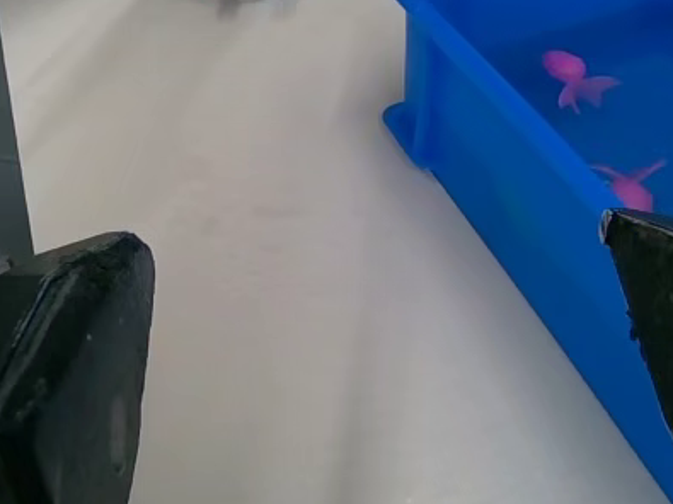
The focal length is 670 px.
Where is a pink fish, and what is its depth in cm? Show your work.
Position in the image: (564, 67)
Edge pixels: (543, 66), (600, 100)
Size in pixels = sqrt((600 - 543)^2 + (100 - 66)^2) = 66 px
Actual size: about 3.2 cm
Distance = focal length * actual size / size in pixels = 670 * 3.2 / 66 = 32.5 cm
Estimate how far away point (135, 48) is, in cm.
38.9
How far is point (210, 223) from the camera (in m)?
0.305
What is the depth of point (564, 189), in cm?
20.9
